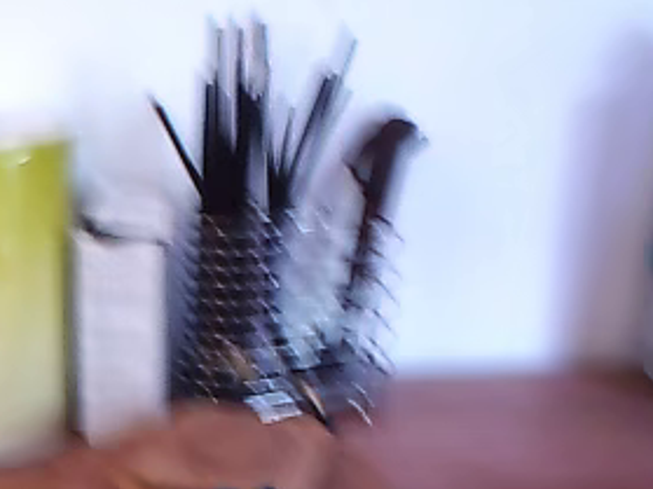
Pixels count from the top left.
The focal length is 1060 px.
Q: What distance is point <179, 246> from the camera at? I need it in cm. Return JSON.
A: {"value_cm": 70.0}
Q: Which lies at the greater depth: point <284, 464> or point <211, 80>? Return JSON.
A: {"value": "point <211, 80>"}
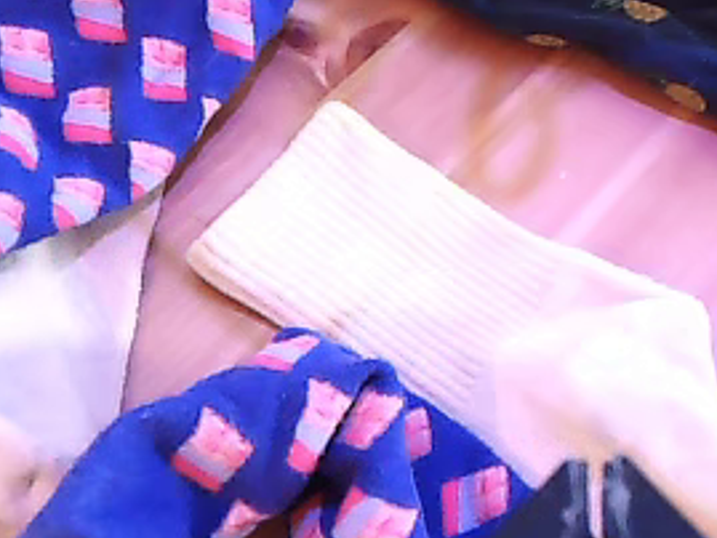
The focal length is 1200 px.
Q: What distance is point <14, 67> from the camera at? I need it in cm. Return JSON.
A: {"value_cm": 39.0}
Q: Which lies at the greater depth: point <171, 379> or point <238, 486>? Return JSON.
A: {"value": "point <171, 379>"}
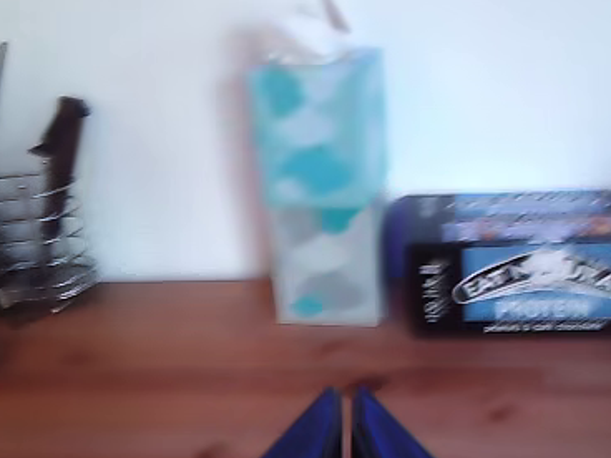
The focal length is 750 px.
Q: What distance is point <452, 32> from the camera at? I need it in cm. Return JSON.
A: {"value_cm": 70.2}
